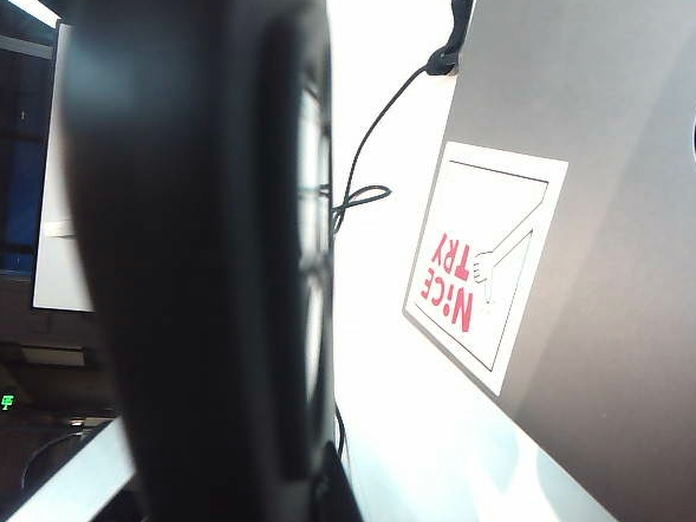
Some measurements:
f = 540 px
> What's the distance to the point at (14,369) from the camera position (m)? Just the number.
4.056
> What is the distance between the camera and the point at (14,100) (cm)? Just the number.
359.4
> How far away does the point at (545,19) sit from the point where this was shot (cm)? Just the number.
20.9
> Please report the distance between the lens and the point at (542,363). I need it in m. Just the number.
0.187
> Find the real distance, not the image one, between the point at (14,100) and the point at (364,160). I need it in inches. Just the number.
156.9
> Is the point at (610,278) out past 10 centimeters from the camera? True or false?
True.
